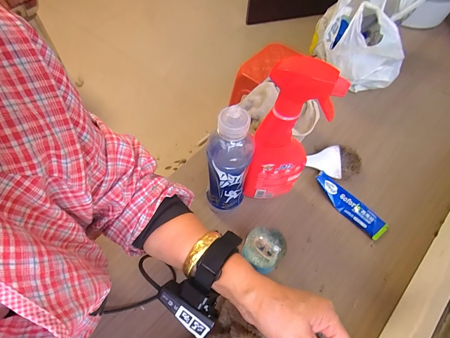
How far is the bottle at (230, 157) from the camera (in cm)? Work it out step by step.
Edge pixels: (230, 106), (230, 210)
Physical size: about 16.2 cm
Size in pixels = 210 - 106 = 104 px
Focal length: about 260 px
Depth = focal length * physical size / size in pixels = 260 * 16.2 / 104 = 40.5 cm
